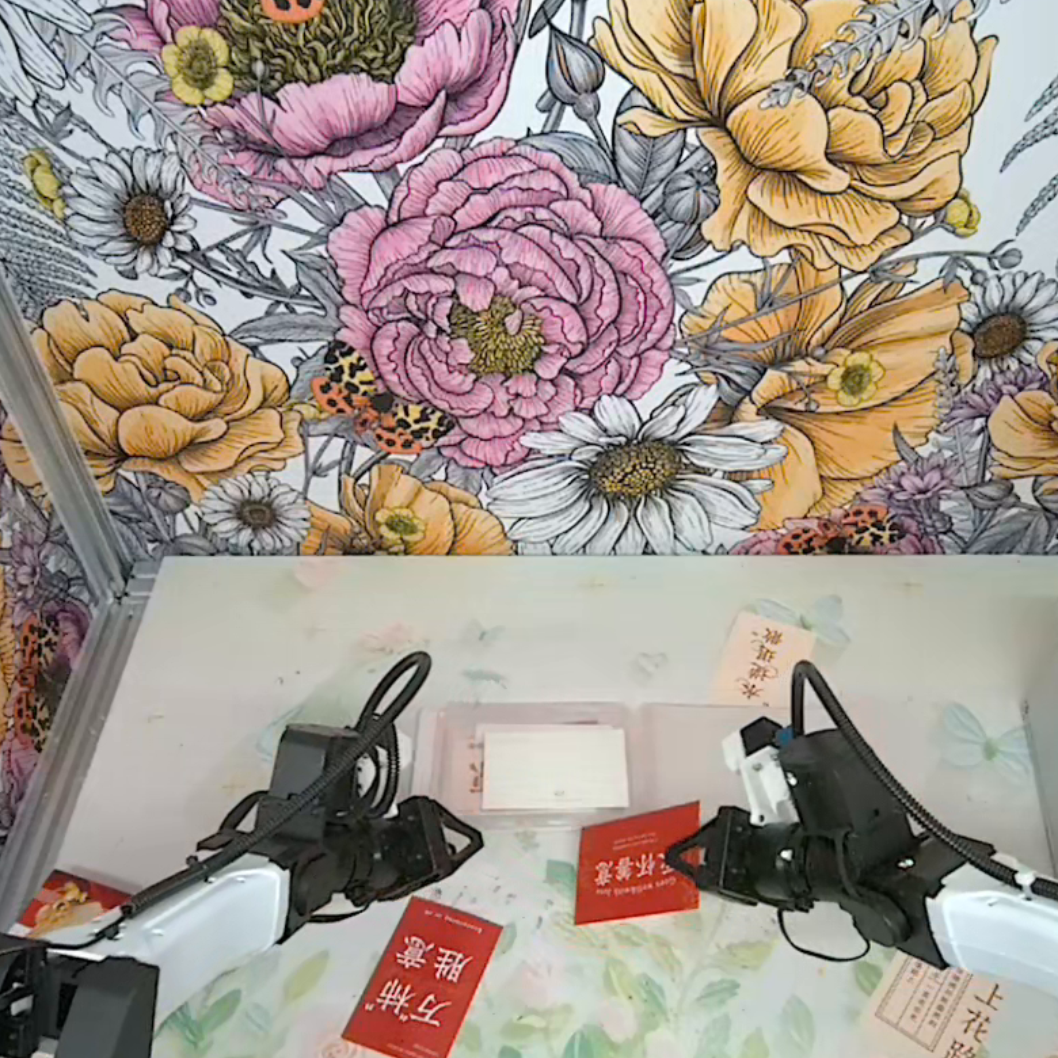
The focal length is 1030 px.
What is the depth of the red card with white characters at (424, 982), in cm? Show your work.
Actual span ~ 13.4 cm
Endpoints: (391, 1053), (458, 910)
Apparent span = sqrt((458 - 391)**2 + (1053 - 910)**2) = 158 px
Distance = focal length * actual span / apparent span = 1030 * 13.4 / 158 = 87.4 cm
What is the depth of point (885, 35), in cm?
83.9
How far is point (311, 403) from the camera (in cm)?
110.2
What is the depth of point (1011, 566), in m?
1.270
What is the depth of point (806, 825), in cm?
73.8
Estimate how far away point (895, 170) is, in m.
0.921
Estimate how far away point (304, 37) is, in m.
0.839
